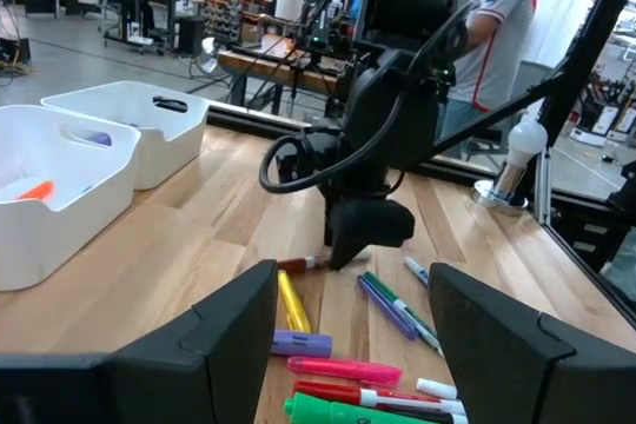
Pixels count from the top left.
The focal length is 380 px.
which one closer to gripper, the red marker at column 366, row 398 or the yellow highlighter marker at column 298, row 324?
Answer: the red marker
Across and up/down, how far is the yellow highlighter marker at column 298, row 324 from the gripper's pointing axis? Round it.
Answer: left 3 centimeters, down 14 centimeters
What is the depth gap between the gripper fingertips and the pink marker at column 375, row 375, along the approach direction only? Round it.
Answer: 13 centimeters
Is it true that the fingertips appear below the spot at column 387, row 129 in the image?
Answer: yes
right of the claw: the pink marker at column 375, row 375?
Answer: yes
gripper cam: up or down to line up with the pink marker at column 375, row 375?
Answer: down
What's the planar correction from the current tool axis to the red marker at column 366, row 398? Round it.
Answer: right 2 centimeters, down 15 centimeters
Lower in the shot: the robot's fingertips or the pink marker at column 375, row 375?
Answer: the pink marker at column 375, row 375
